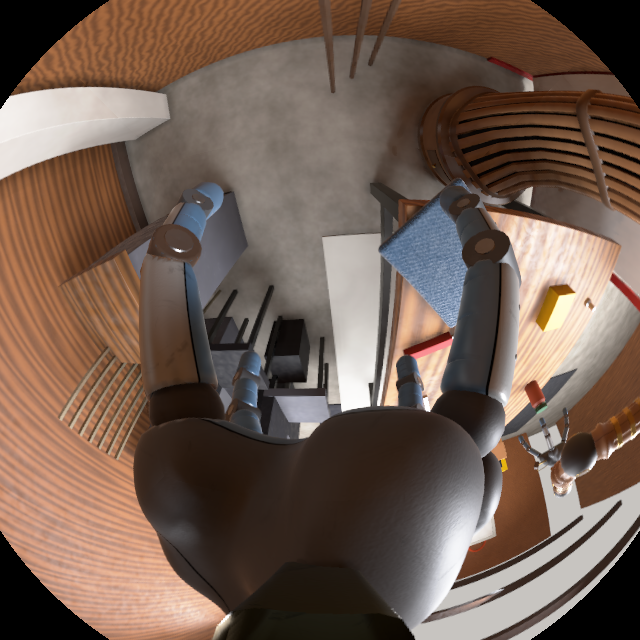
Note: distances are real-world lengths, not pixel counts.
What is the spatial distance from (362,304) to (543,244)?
47.64 inches

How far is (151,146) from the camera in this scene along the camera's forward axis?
83.6 centimetres

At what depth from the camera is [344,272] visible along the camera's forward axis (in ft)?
4.542

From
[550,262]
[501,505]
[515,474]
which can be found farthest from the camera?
[515,474]

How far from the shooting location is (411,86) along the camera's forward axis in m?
0.654

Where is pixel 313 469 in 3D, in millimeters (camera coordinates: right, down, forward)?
(-1, 22, 29)

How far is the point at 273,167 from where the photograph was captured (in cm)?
100.4

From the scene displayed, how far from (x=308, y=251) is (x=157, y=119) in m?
1.227

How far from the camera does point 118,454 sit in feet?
1.805

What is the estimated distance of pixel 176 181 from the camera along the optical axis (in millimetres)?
1012

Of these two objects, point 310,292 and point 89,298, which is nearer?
point 89,298

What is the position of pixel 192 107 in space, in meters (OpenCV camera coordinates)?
(-0.688, -1.147, 0.726)

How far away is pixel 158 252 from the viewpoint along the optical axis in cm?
6.5

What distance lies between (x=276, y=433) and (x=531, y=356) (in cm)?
142.6

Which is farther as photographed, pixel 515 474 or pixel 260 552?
pixel 515 474

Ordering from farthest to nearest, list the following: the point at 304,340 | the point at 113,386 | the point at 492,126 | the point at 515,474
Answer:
the point at 515,474, the point at 304,340, the point at 113,386, the point at 492,126

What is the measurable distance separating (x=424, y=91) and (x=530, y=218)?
978mm

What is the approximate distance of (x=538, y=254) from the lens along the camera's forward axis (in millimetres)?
378

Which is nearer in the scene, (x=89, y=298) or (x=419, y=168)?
(x=89, y=298)

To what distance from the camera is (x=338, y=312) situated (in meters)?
1.589

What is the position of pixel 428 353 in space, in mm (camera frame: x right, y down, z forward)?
(293, 90, 572)

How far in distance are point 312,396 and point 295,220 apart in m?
1.037

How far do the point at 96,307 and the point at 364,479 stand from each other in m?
0.855
